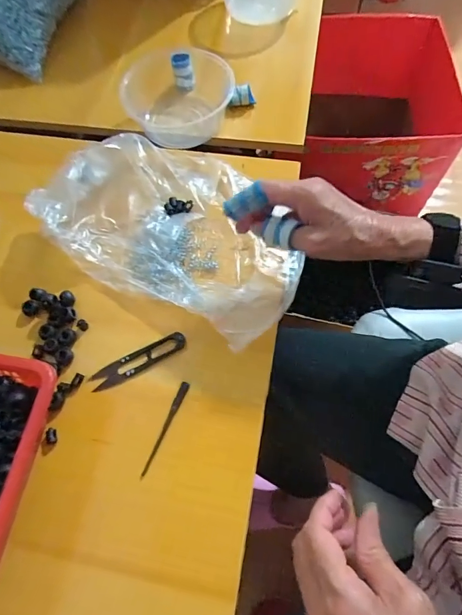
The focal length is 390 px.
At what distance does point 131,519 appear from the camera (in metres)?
0.343

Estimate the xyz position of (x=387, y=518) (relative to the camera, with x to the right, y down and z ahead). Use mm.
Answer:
(167, 227, 425)

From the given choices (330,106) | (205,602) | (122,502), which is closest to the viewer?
(205,602)

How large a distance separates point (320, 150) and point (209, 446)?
1.919ft

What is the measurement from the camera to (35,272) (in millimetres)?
447

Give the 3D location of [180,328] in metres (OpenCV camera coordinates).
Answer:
(-0.054, 0.021, 0.408)

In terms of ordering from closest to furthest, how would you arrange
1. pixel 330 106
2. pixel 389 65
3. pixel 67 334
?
pixel 67 334
pixel 389 65
pixel 330 106

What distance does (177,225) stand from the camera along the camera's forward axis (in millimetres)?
451

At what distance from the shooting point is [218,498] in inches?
13.62

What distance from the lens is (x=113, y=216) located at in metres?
0.456

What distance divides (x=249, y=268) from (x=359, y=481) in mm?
268

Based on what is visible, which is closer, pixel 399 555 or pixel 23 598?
pixel 23 598

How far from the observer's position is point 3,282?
44.1 centimetres

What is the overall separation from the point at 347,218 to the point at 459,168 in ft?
3.167

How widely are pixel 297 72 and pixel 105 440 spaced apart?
618 millimetres

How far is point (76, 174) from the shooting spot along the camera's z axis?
0.421m

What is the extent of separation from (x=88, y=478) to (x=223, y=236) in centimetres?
28.5

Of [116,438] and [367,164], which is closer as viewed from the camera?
[116,438]

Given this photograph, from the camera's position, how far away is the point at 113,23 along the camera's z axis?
69.8cm

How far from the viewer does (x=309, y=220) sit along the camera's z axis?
1.073 ft

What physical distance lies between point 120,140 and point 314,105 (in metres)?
0.750

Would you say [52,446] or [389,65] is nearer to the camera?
[52,446]

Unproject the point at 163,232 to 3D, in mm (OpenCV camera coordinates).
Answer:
(-77, -86, 438)
